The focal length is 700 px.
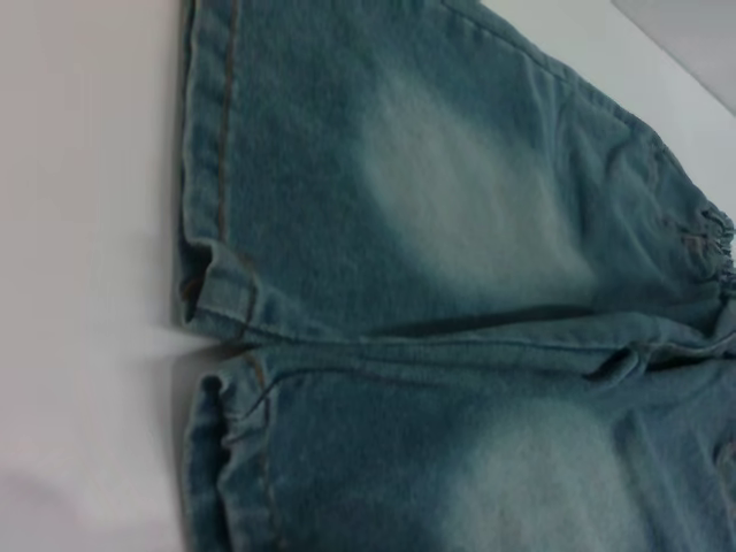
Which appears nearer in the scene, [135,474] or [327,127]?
[135,474]

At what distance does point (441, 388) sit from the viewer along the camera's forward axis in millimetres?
266

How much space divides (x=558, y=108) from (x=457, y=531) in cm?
26.4

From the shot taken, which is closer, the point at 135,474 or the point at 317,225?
the point at 135,474

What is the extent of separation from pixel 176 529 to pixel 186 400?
0.032 m

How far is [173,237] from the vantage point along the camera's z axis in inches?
7.86

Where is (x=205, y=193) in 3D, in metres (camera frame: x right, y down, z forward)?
(-0.046, -0.025, 0.207)

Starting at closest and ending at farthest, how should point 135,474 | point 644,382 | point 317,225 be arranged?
point 135,474
point 317,225
point 644,382

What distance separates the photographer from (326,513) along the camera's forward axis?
0.679 feet

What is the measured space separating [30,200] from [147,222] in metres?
0.031

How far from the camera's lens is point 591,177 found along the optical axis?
0.422 m

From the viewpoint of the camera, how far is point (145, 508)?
17.3 centimetres

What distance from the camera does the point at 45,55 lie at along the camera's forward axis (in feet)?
0.612

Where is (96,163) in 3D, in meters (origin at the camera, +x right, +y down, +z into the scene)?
(-0.071, -0.031, 0.189)

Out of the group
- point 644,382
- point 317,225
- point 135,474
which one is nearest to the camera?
point 135,474

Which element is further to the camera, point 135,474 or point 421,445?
point 421,445

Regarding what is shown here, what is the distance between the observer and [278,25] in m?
0.252

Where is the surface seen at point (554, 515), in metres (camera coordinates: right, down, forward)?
(0.082, 0.100, 0.297)

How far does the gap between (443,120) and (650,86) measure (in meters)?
0.340

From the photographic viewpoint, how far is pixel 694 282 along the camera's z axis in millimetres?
498

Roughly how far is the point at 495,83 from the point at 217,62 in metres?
0.183

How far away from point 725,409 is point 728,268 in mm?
129

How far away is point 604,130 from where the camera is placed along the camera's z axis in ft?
1.504
